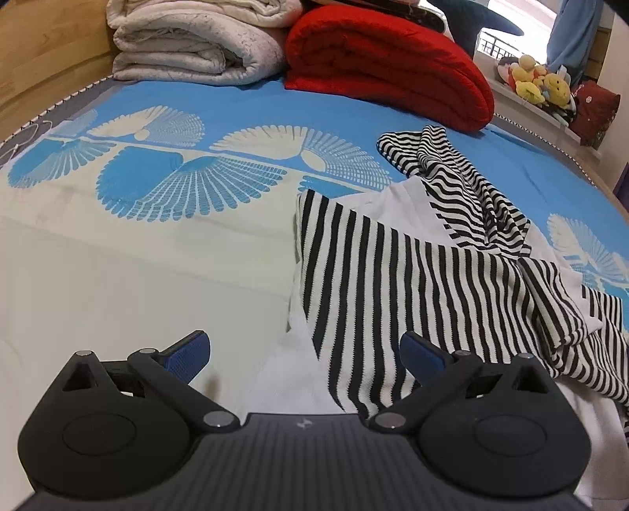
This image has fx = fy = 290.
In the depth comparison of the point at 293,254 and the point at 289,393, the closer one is the point at 289,393.
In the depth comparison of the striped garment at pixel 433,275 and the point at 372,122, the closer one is the striped garment at pixel 433,275.
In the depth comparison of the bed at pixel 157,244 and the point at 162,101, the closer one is the bed at pixel 157,244.
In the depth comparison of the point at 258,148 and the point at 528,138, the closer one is the point at 258,148.
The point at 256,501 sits 4 cm from the camera.
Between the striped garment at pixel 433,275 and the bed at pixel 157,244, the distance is 28 cm.
